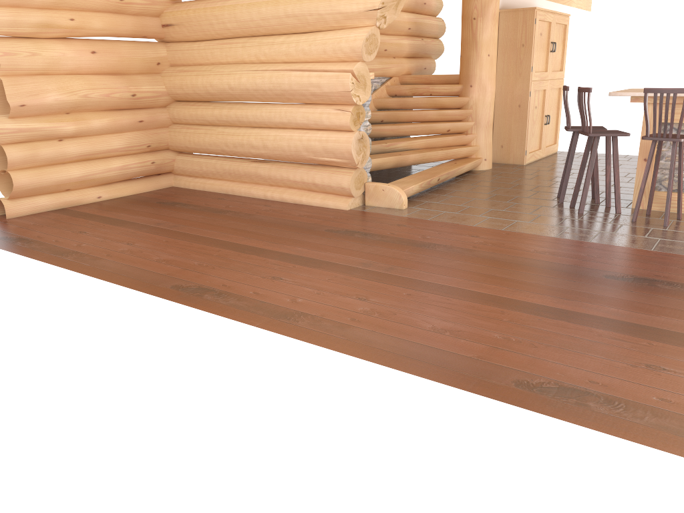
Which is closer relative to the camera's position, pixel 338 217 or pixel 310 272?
pixel 310 272

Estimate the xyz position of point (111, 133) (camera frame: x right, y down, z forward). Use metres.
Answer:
(-2.97, -1.59, 7.65)

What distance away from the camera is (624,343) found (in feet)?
11.2

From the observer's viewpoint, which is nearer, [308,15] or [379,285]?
[379,285]

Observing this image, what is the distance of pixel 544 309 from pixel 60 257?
408cm

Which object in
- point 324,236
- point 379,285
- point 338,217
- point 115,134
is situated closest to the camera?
point 379,285

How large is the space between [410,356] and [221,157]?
547 centimetres

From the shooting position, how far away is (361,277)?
15.1 feet

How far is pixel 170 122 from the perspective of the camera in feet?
27.3

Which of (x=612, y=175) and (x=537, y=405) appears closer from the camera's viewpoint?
(x=537, y=405)

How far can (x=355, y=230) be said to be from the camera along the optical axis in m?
5.94

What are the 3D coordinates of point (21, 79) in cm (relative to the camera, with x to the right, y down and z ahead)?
(-358, -198, 662)

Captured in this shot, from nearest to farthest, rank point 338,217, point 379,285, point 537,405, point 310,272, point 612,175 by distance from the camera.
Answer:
1. point 537,405
2. point 379,285
3. point 310,272
4. point 338,217
5. point 612,175

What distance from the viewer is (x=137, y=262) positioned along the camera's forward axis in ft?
16.6

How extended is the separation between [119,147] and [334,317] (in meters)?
5.15

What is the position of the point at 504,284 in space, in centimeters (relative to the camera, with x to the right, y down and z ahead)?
(120, 21, 438)

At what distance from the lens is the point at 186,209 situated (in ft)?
23.1

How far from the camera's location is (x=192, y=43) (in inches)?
308

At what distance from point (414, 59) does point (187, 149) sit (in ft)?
13.5

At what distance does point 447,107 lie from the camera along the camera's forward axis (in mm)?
9200

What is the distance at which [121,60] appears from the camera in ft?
24.8

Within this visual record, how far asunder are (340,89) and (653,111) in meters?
3.13

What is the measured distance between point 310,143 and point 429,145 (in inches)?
97.7
